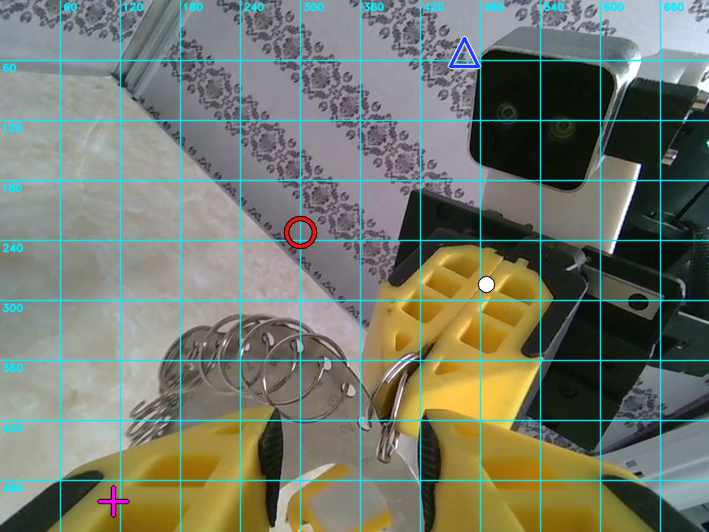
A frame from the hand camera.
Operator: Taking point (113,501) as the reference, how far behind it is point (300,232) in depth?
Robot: About 26.9 inches.
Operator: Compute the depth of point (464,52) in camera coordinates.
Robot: About 23.3 inches.
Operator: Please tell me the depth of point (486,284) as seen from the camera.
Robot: About 5.3 inches.
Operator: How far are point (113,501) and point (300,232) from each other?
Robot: About 27.2 inches.
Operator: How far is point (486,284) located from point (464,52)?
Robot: About 22.0 inches.
